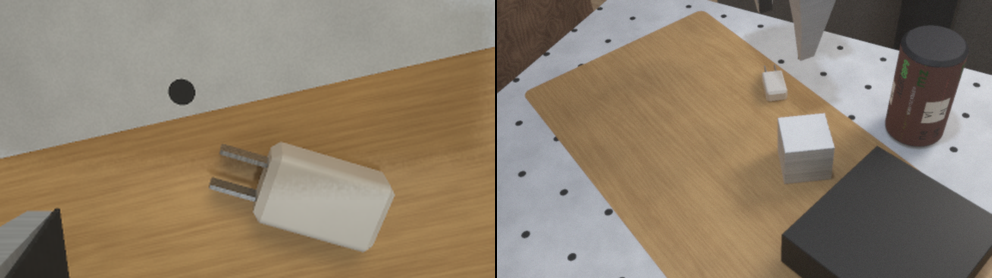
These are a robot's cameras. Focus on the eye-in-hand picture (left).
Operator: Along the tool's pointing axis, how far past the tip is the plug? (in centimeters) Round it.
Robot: 6cm forward.
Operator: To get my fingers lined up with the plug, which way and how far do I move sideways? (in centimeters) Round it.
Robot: About 1cm to the right.
